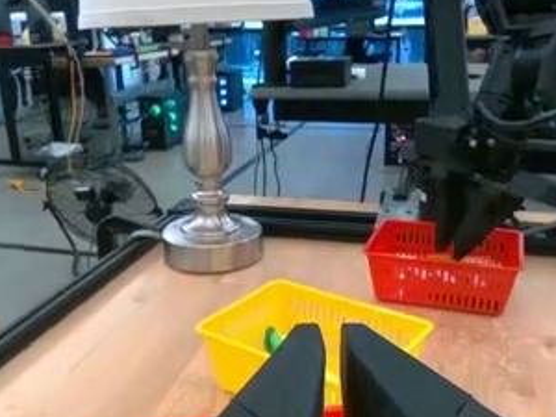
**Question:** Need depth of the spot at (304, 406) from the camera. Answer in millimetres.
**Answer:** 72

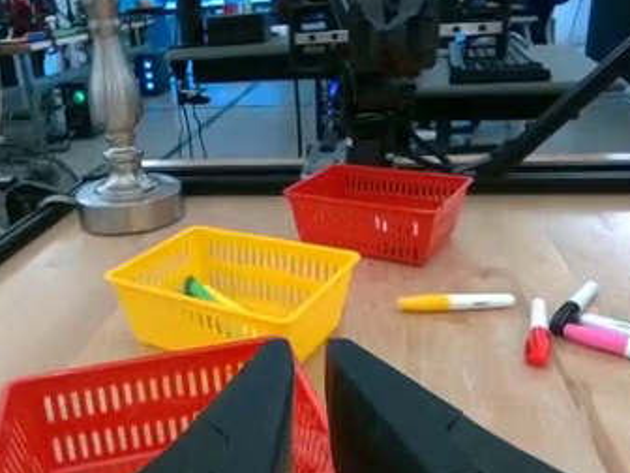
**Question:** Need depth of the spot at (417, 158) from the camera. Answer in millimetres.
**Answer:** 782

